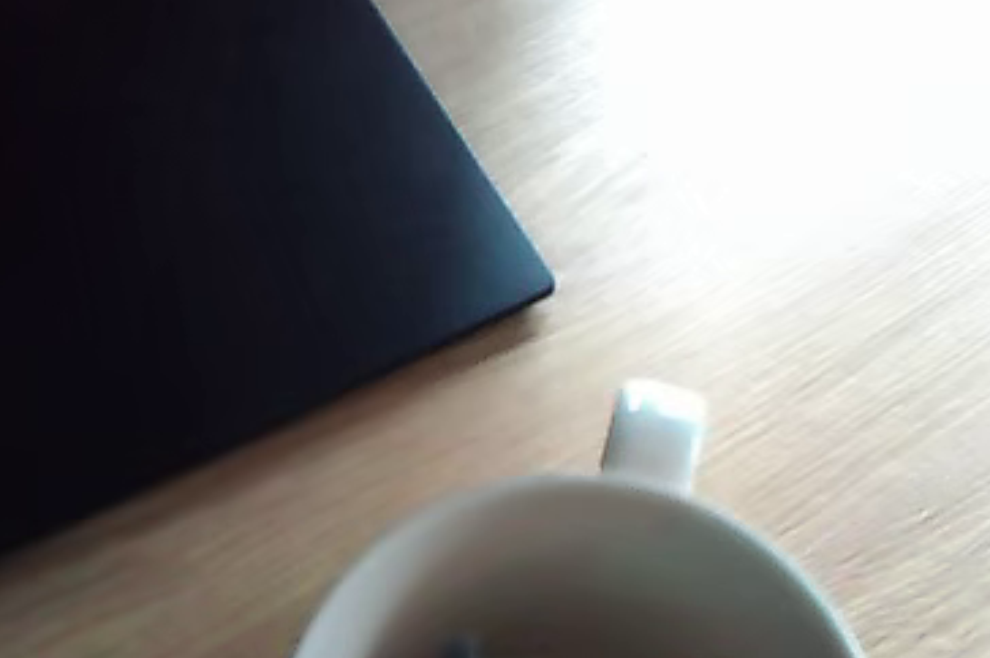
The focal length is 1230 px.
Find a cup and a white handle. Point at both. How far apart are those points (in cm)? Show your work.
Cup: pixel (599, 572), depth ≈ 19.4 cm
White handle: pixel (654, 441), depth ≈ 18.9 cm
Gap across the image ≈ 2.2 cm
Depth gap = 19.4 - 18.9 = 0.5 cm
Distance = sqrt(gap across the image^2 + depth gap^2) = sqrt(2.2^2 + 0.5^2) = 2.3 cm
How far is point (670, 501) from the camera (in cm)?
17.6
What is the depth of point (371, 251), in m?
0.27
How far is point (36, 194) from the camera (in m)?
0.27
